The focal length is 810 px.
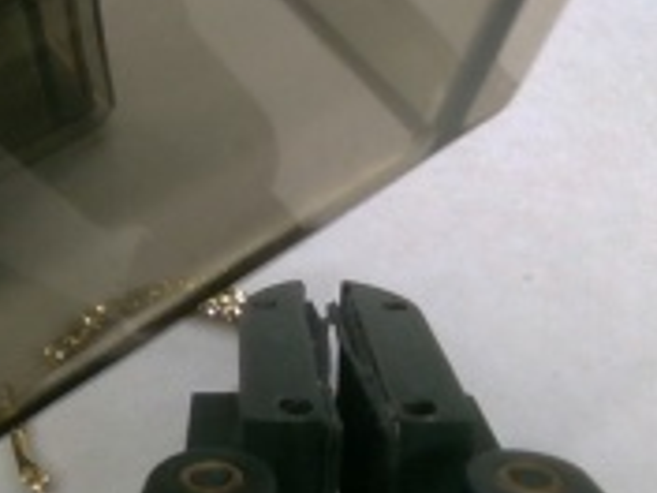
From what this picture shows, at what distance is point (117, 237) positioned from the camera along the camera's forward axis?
0.12m

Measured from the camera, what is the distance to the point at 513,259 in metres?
0.13

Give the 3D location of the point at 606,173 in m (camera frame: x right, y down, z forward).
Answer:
(0.045, -0.012, 0.140)

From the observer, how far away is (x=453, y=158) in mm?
137

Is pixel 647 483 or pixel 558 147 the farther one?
pixel 558 147

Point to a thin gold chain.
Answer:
[61,341]

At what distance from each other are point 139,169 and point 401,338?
0.06m

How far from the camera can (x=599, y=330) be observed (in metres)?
0.12

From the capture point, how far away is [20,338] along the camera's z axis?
111 millimetres

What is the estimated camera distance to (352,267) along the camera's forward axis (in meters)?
0.12

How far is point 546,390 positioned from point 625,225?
1.29 inches

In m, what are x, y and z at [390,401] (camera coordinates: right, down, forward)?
(0.006, 0.015, 0.078)

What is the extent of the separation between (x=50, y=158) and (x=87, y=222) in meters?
0.01

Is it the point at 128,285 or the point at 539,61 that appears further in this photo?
the point at 539,61

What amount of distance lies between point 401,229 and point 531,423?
35mm

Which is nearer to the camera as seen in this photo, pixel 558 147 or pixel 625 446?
pixel 625 446

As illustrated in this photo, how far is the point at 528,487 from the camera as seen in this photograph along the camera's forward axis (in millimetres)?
70

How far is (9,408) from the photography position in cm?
10.5
